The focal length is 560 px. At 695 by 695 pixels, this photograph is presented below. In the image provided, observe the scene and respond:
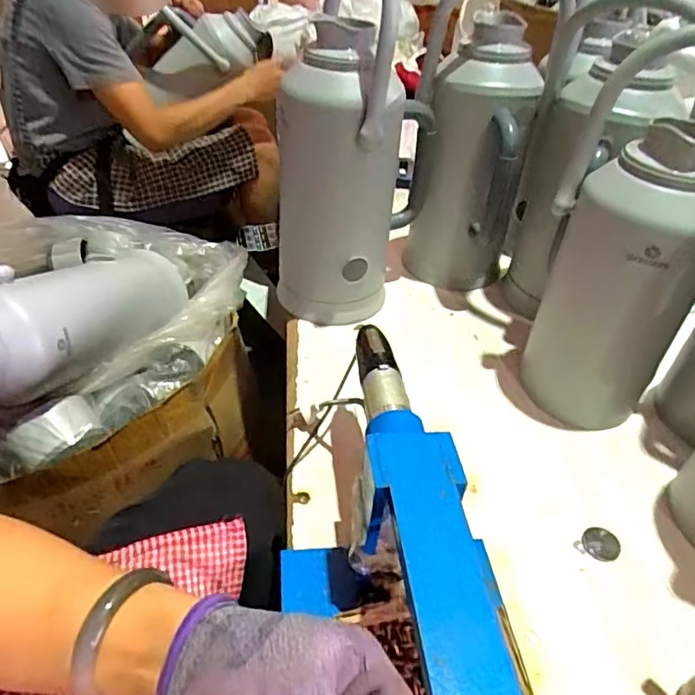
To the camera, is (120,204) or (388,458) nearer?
(388,458)

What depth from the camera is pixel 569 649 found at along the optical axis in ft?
1.652

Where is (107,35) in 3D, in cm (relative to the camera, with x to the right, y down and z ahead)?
(-44.3, -57.6, 100.2)

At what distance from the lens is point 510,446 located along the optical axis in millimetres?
669

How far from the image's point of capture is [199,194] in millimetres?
1304

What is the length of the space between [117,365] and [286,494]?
0.374 meters

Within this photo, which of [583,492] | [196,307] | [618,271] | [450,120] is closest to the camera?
[618,271]

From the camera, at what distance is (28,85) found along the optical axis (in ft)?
3.636

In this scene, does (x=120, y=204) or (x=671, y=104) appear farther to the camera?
(x=120, y=204)

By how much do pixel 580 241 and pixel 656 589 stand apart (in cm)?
36.2

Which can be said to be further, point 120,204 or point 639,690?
point 120,204

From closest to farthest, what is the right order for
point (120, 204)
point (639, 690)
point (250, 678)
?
point (250, 678)
point (639, 690)
point (120, 204)

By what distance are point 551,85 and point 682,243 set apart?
318 millimetres

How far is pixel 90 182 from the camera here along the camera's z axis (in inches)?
47.50

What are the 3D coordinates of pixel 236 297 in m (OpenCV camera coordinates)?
(-0.205, -0.094, 1.025)

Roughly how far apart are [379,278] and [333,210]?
124mm

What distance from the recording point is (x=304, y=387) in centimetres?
73.4

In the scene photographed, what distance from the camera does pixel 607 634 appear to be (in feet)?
1.684

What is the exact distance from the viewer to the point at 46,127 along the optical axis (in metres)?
1.158

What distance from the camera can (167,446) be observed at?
838 millimetres

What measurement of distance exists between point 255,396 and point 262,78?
2.261 ft

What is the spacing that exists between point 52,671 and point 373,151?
56.9cm

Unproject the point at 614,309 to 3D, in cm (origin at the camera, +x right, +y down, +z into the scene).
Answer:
(29.0, -4.2, 60.0)
